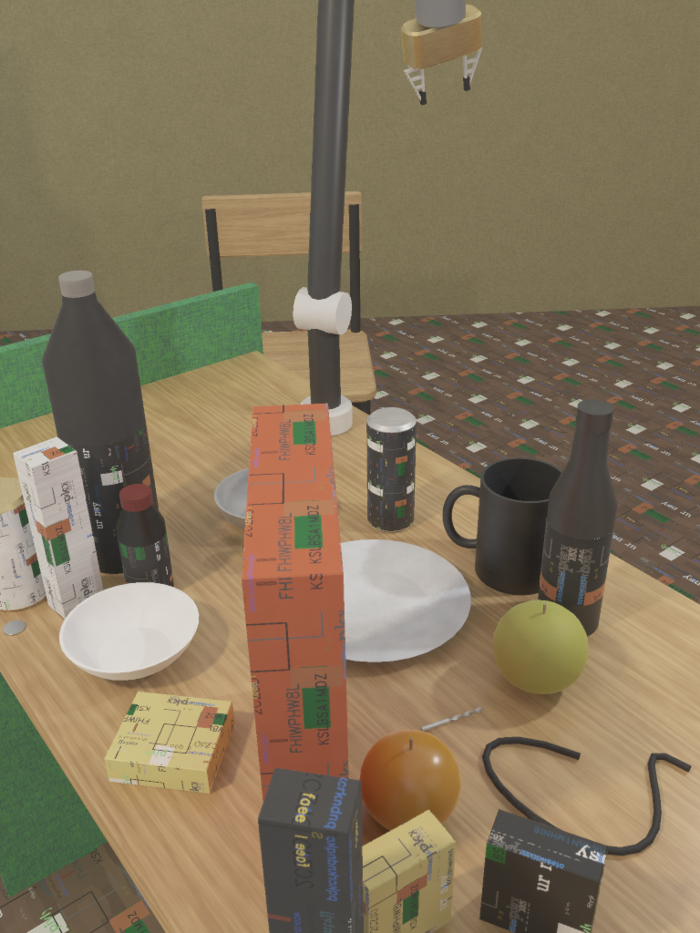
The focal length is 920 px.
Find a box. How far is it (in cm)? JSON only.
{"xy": [409, 877], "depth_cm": 57.4}
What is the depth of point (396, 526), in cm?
101.9
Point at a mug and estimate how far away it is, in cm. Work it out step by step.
Position in the image: (508, 522)
Endpoints: (484, 583), (508, 458)
Span in the image = √((508 - 484)² + (583 - 458)²) = 127 px
Real span ≈ 13.1 cm
Distance = focal length · real span / span in the image = 920 · 13.1 / 127 = 94.9 cm
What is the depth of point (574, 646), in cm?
77.4
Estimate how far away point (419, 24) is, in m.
1.370
